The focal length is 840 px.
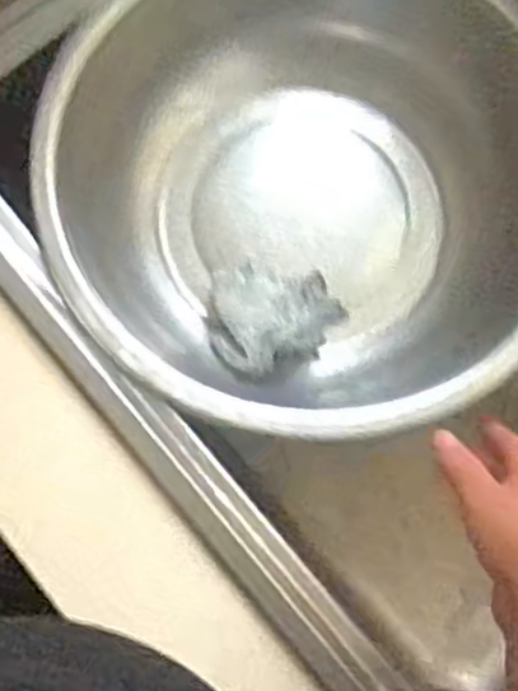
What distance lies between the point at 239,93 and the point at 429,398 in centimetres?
30.2

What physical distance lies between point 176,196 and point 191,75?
0.320ft

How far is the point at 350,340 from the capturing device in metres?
0.672

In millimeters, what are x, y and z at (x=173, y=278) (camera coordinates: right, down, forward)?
(-68, -54, 672)

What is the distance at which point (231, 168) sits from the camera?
694mm

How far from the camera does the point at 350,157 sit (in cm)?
70.1

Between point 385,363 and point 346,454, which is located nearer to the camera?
point 385,363

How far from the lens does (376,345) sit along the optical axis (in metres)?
0.667

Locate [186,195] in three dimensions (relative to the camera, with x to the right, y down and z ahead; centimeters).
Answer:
(-6.0, -12.4, 68.9)

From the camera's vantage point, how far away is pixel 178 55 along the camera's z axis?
65.2 centimetres

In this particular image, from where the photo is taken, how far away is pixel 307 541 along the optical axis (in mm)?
720

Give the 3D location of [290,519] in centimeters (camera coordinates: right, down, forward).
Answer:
(2.7, 14.8, 72.3)

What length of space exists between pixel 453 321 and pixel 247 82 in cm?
25.6

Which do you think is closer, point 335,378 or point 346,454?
point 335,378

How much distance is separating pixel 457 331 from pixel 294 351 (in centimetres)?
12.7

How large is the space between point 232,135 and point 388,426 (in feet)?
0.935

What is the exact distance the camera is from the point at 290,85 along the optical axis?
69.2 cm

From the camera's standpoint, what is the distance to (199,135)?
685 mm

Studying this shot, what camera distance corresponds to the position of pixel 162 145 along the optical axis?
2.218 ft
